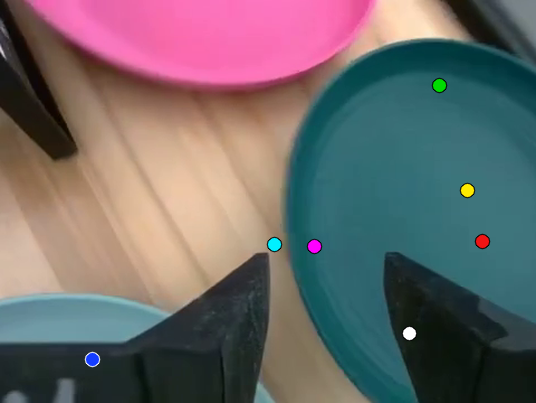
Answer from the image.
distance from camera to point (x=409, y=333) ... 9 cm.
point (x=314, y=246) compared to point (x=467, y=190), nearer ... Point (x=314, y=246).
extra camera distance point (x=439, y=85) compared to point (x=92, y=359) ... 17 cm.
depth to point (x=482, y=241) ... 19 cm.
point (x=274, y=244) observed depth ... 17 cm.
